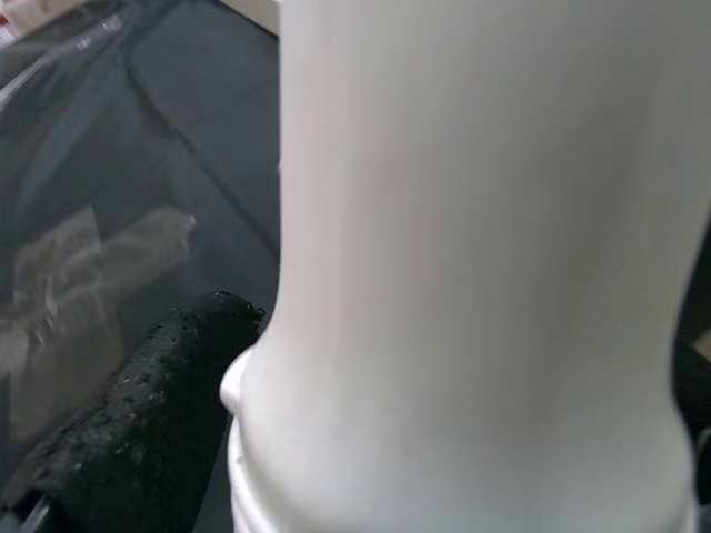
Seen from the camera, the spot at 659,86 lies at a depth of 85mm.
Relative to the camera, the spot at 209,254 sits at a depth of 231mm.
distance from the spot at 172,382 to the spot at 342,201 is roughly 37mm
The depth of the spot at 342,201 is 73mm.
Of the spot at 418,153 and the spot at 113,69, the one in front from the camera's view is the spot at 418,153.
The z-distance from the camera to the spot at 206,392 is 69mm.
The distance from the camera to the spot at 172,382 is 63mm.
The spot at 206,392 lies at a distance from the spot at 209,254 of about 173mm.
